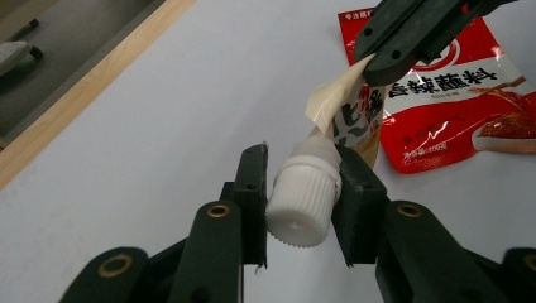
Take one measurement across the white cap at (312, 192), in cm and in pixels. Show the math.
Actual size ≈ 1.9 cm
Opposite edges: (276, 181), (336, 200)
Apparent size = √((336 - 276)² + (200 - 181)²) = 63 px
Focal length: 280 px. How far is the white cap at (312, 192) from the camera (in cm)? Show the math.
Distance from the camera = focal length · actual size / apparent size = 280 · 1.9 / 63 = 8.4 cm
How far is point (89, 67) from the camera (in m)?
1.396
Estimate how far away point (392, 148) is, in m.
0.250
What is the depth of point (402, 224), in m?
0.066
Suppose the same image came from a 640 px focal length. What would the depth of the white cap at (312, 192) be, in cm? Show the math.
Distance from the camera = focal length · actual size / apparent size = 640 · 1.9 / 63 = 19.3 cm
